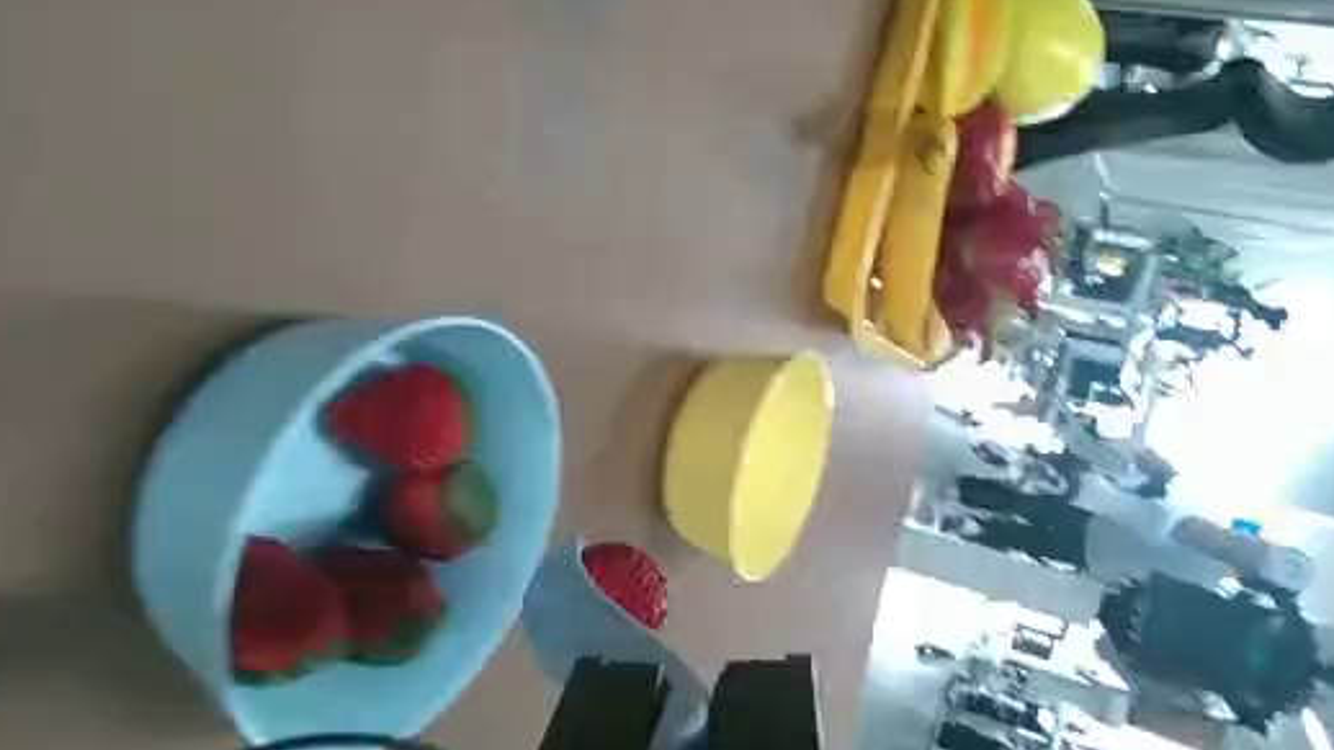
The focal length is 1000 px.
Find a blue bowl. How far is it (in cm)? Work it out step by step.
Pixel: (338, 529)
Edge pixels: (127, 537), (551, 522)
Span in the image = sqrt((551 - 127)^2 + (537 - 522)^2) = 424 px
True span ≈ 11.5 cm
Depth = focal length * true span / span in the image = 1000 * 11.5 / 424 = 27.1 cm
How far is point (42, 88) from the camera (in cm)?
19.6
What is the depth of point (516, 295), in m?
0.349
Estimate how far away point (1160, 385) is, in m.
5.930
